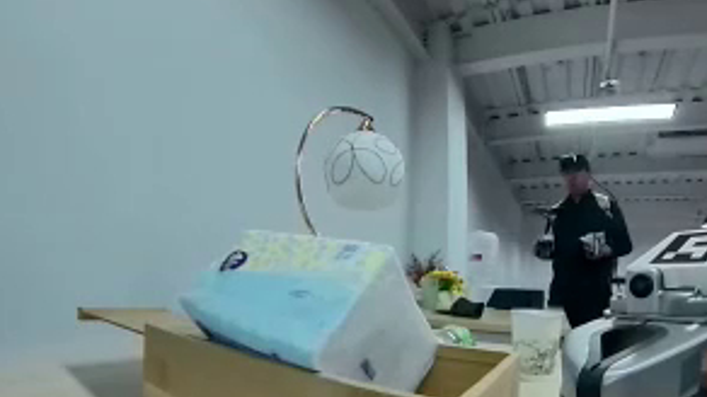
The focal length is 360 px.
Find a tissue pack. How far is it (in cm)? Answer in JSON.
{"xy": [328, 306], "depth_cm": 17.8}
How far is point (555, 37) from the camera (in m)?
2.363
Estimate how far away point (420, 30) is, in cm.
251.2
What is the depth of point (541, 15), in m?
2.424
